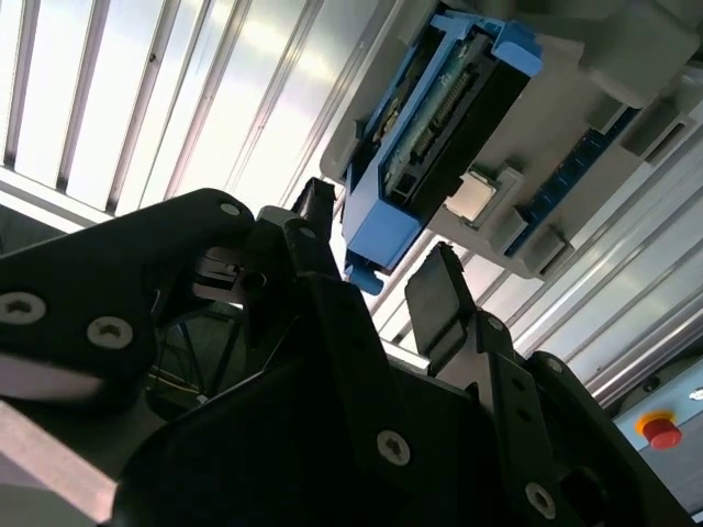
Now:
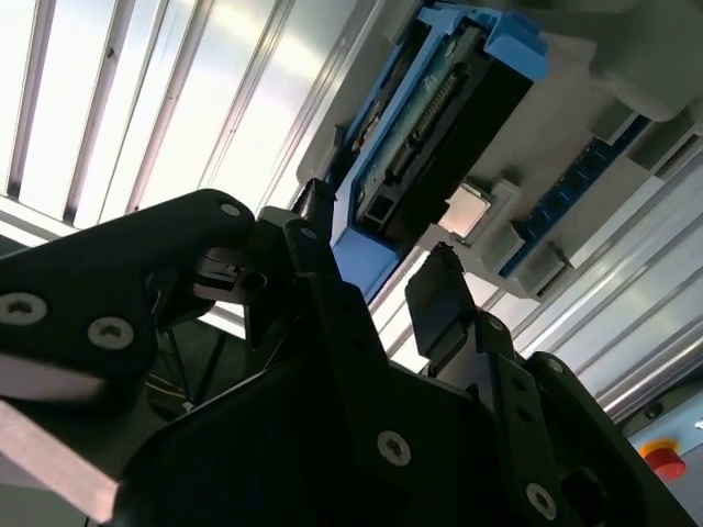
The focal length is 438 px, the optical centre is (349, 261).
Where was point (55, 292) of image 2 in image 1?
on the gripper
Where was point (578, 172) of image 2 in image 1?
[576, 160]
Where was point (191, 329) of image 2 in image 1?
[203, 325]
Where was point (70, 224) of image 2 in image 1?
[112, 214]
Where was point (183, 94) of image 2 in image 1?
[218, 94]
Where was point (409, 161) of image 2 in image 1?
[430, 144]
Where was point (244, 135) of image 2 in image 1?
[272, 130]
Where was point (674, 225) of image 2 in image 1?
[666, 208]
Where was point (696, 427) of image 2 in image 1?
[691, 398]
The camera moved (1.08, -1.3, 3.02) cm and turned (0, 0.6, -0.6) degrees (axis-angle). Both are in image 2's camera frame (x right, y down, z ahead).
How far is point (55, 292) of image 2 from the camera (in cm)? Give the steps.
Match in image 1: it moves with the camera, so can't triangulate
Estimated depth: about 6.5 cm
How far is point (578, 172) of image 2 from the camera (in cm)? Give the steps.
Match in image 1: (576, 160)
Lens distortion: small
Without the rotation = (576, 160) rotated by (0, -0.6, 0.6) degrees = (571, 163)
Shift in y = 163 - 172 = -9 px, too small to triangulate
Estimated depth: about 27.7 cm
